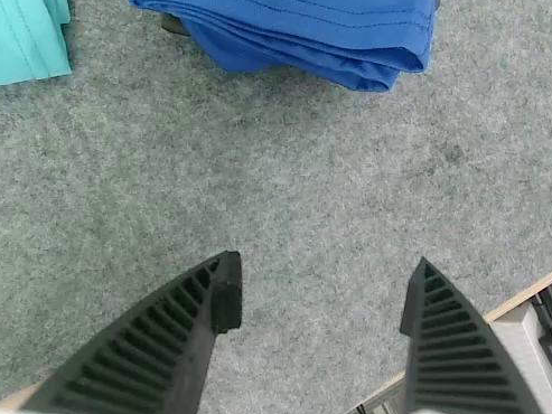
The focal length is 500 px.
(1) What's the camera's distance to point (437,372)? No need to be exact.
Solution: 10cm.
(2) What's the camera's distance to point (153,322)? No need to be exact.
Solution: 10cm.
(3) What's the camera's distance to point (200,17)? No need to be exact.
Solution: 23cm.
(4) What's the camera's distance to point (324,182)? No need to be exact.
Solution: 29cm.
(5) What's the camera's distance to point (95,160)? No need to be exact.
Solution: 26cm.
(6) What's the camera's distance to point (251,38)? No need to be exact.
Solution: 24cm.
